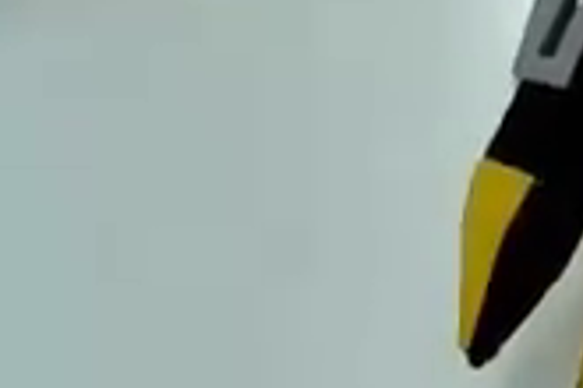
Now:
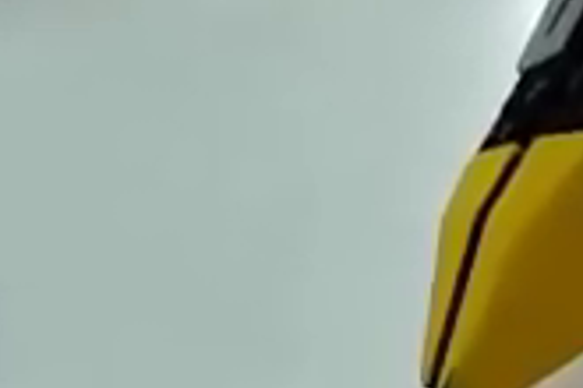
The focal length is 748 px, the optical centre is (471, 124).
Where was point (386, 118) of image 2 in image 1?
[402, 120]
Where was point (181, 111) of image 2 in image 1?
[201, 121]
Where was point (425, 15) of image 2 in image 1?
out of view
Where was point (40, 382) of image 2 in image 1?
out of view
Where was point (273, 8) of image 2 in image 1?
out of view
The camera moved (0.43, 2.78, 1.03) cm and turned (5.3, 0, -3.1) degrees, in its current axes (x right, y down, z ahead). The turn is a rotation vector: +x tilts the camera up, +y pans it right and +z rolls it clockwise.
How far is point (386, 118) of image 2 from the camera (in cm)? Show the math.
Match in image 1: (402, 120)
Lens distortion: small
Without the rotation = (402, 120) rotated by (-5.3, 0, 3.1) degrees = (400, 186)
Shift in y = 186 - 118 = 68 px
Pixels from centre = 186 - 124 = 62 px
Depth = (focal length * move down - pixels from centre * move ahead) / shift = (748 * 2.78 - 62 * 1.03) / 68 = (2079.44 - 63.86) / 68 = 2015.58 / 68 = 29.6 cm
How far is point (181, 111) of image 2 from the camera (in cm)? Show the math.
Match in image 1: (201, 121)
Lens distortion: too large to triangulate
Depth ≈ 30.6 cm
